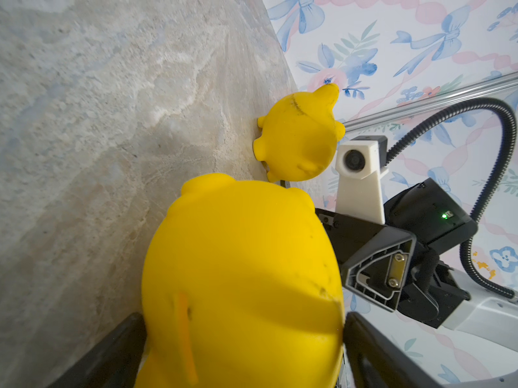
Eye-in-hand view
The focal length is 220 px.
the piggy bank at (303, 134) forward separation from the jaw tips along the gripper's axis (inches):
7.6
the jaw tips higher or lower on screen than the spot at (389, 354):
higher
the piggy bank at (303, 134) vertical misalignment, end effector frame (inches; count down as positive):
-1.4
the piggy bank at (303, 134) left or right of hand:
right
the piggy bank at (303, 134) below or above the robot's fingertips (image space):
above
